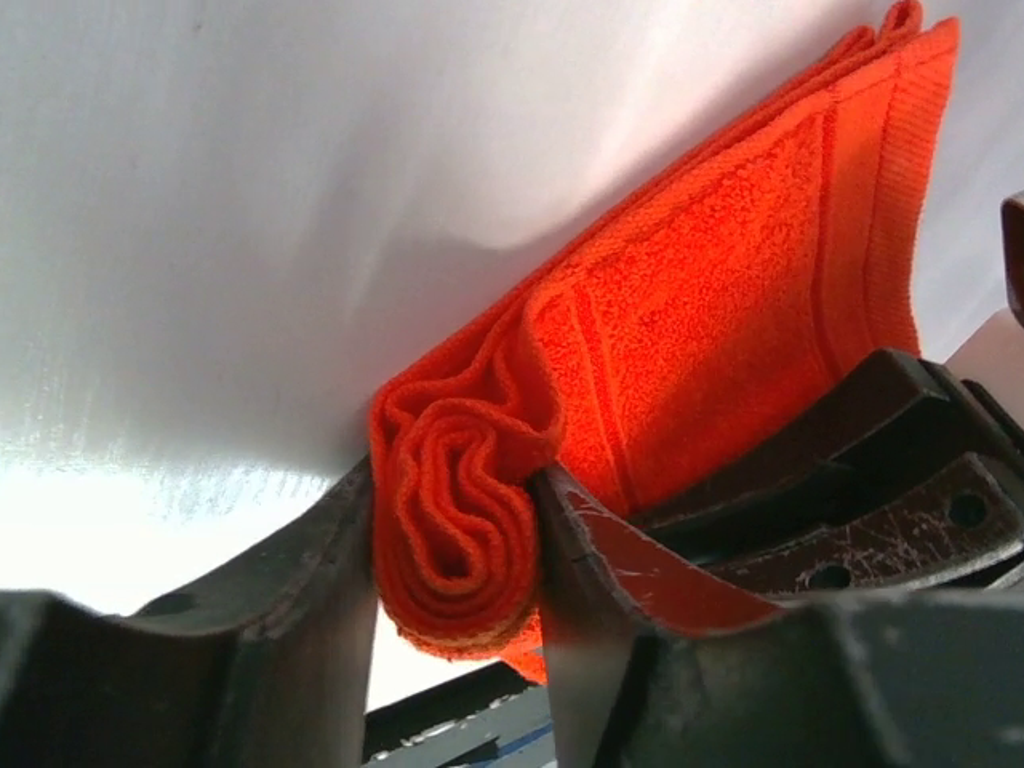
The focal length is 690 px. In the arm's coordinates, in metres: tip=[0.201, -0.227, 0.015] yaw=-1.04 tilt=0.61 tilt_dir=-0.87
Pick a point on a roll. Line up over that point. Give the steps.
Roll: at (460, 512)
Going straight down, the gripper lands at: (426, 435)
Error right in the image ≈ -0.012 m (as if seen from straight overhead; perspective puts the point's pixel right of the landing spot)
Error up in the image ≈ 0.015 m (as if seen from straight overhead; perspective puts the point's pixel below the landing spot)
Image right, in the arm's axes = (cos(yaw), sin(yaw)) = (cos(-1.04), sin(-1.04)) = (0.506, -0.862)
Image up, in the arm's axes = (-sin(yaw), cos(yaw)) = (0.862, 0.506)
Move = error right * image right + error up * image up = -0.012 * (0.506, -0.862) + 0.015 * (0.862, 0.506) = (0.007, 0.018) m
New position = tip + move = (0.201, -0.227) + (0.007, 0.018) = (0.208, -0.209) m
Length of the move = sqrt(0.007^2 + 0.018^2) = 0.019 m
Lined up to begin with (within 0.02 m)? 0.019 < 0.02, so yes
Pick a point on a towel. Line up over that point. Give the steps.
Towel: at (743, 320)
Going straight down, the gripper lands at: (426, 435)
Error right in the image ≈ 0.086 m
Error up in the image ≈ 0.004 m
Image right, in the arm's axes = (cos(yaw), sin(yaw)) = (cos(-1.04), sin(-1.04)) = (0.506, -0.862)
Image up, in the arm's axes = (-sin(yaw), cos(yaw)) = (0.862, 0.506)
Move = error right * image right + error up * image up = 0.086 * (0.506, -0.862) + 0.004 * (0.862, 0.506) = (0.047, -0.072) m
New position = tip + move = (0.201, -0.227) + (0.047, -0.072) = (0.248, -0.299) m
Length of the move = sqrt(0.047^2 + (-0.072)^2) = 0.086 m
Lined up to begin with (within 0.02 m)? 0.086 >= 0.02, so no
